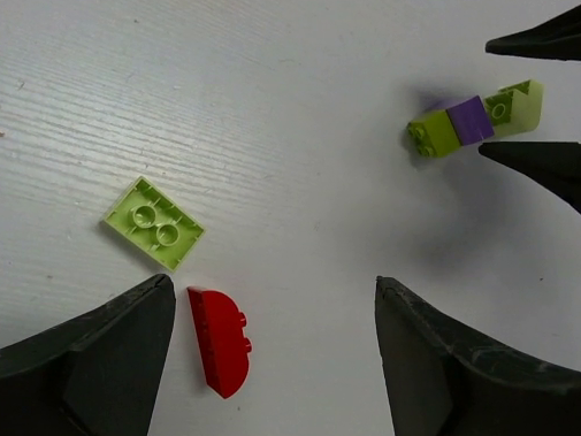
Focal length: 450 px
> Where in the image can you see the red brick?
<219, 341>
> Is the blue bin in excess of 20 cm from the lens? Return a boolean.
No blue bin in this image.
